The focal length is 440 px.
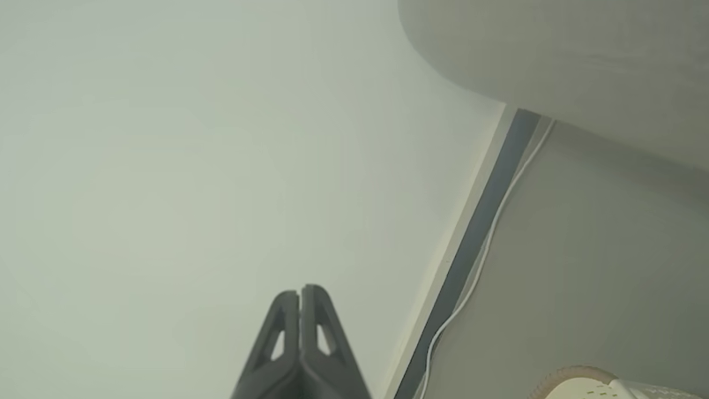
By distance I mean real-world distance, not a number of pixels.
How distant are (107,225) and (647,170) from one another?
729mm

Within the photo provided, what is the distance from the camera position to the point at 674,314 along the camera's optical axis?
49.8 centimetres

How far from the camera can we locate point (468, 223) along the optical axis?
31.59 inches

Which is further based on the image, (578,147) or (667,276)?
(578,147)

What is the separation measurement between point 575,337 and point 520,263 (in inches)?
6.10

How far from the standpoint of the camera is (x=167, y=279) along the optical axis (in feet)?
2.228

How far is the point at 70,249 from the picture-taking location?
0.612 m

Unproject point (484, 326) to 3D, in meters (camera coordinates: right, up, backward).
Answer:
(0.230, -0.227, -0.782)

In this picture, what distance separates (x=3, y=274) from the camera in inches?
23.28

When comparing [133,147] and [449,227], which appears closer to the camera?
[133,147]

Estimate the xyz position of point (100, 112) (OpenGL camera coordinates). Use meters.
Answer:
(-0.341, 0.119, -0.563)

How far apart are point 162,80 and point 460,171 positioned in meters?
0.487

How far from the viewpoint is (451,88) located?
70.5 centimetres

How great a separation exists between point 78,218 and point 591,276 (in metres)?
0.727

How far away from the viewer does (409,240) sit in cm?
79.3

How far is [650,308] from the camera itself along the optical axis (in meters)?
0.524

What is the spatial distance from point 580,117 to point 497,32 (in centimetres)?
7.5

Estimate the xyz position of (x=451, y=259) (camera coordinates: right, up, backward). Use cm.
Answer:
(17.8, -11.4, -82.4)

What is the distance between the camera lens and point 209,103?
604 mm

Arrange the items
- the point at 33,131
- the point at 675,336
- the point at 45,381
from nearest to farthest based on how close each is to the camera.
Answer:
the point at 675,336 → the point at 33,131 → the point at 45,381

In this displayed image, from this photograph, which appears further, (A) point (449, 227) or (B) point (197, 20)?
(A) point (449, 227)

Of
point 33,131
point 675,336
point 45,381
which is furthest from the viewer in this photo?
point 45,381

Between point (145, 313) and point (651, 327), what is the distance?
2.366 ft
